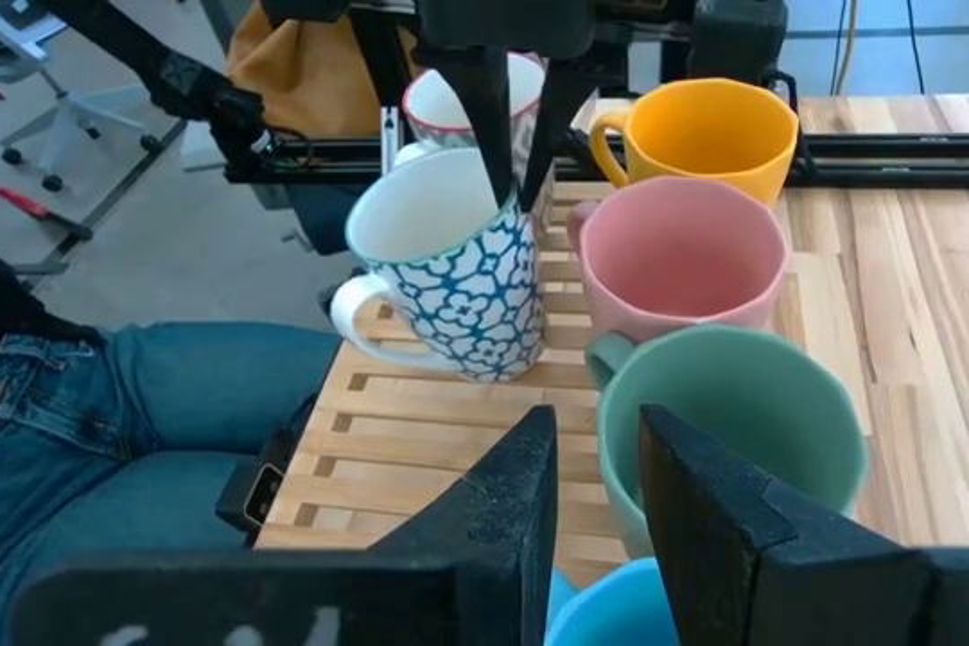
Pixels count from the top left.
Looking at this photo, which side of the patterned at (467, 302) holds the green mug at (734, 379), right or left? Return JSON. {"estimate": "right"}
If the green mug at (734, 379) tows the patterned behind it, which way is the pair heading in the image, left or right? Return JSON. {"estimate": "right"}
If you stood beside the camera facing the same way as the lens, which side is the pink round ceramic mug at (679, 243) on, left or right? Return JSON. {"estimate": "right"}
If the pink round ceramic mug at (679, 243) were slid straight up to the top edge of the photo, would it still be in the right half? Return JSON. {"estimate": "yes"}
